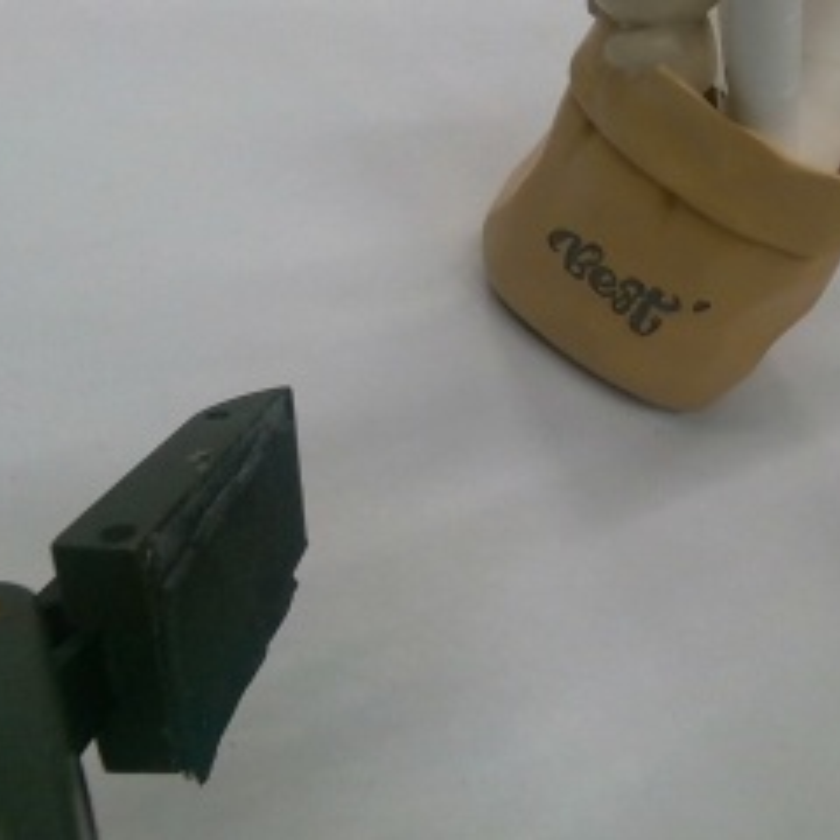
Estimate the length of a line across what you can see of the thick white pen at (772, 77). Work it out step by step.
Real size: about 1.4 cm
Edges: (726, 77), (799, 77)
Size in pixels = 799 - 726 = 73 px
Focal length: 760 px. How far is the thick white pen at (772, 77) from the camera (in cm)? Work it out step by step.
Depth = focal length * real size / size in pixels = 760 * 1.4 / 73 = 14.6 cm
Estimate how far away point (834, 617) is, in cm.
17.8
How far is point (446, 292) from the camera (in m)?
0.204
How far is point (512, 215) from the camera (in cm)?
18.4
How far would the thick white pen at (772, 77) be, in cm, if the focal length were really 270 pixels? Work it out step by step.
Depth = focal length * real size / size in pixels = 270 * 1.4 / 73 = 5.2 cm
